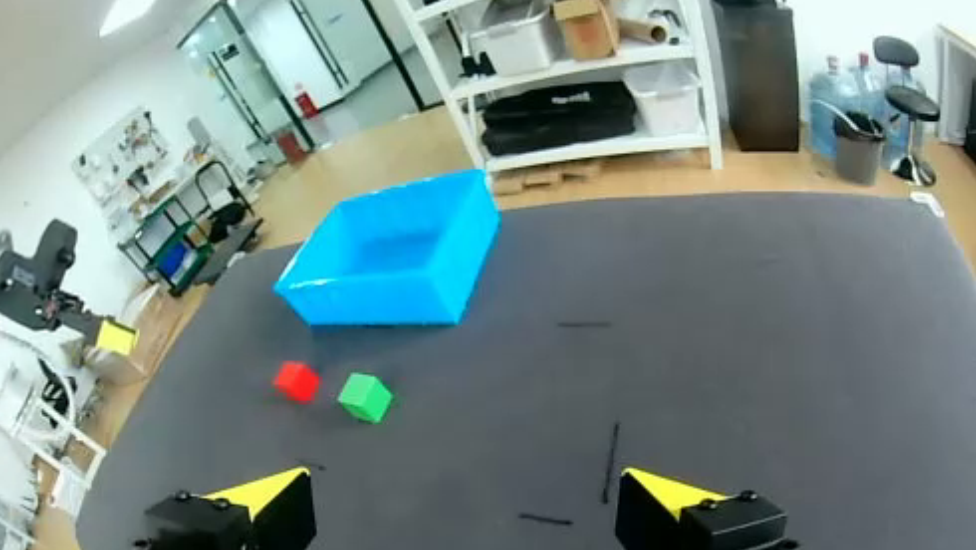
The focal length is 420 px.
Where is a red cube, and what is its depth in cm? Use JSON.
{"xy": [295, 383], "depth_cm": 40.6}
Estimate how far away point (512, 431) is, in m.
0.31
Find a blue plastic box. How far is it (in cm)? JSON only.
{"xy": [393, 256], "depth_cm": 53.1}
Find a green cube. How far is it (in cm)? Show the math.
Pixel: (363, 395)
Endpoints: (345, 386), (387, 408)
Size in the image = √((387 − 345)² + (408 − 386)²) = 47 px
Actual size ≈ 4.2 cm
Depth = focal length × actual size / size in the image = 420 × 4.2 / 47 = 37.5 cm
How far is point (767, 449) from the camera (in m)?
0.22
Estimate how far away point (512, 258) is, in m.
0.44
